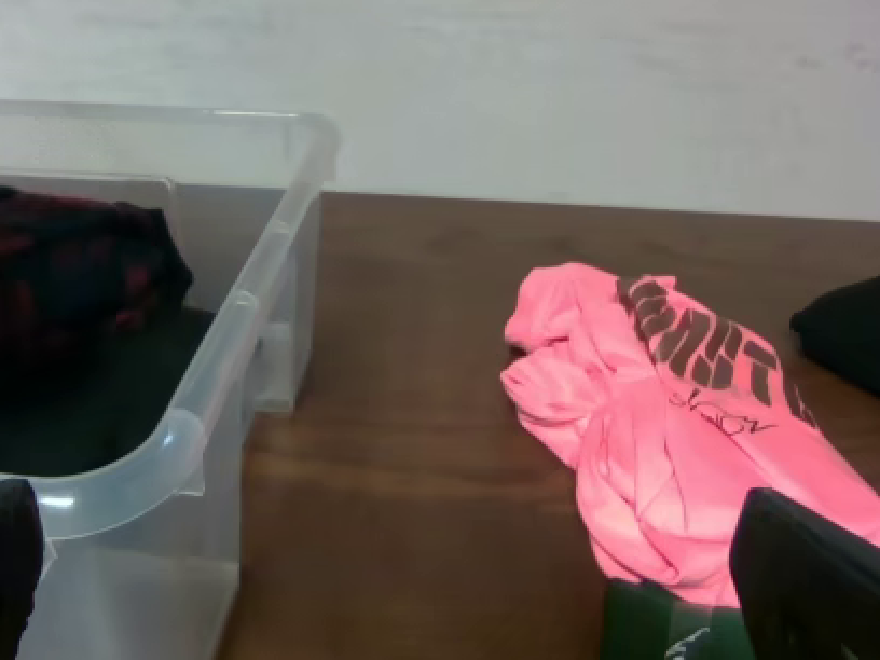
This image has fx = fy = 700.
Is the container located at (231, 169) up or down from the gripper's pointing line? down
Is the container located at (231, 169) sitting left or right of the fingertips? left
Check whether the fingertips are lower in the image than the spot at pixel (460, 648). no
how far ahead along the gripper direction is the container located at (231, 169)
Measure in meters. 0.302 m
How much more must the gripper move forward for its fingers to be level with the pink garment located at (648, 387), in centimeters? 21.0 cm
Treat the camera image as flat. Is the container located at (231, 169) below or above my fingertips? above
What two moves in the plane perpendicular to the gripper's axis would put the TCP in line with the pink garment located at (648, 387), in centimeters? right 12.3 cm and down 11.0 cm
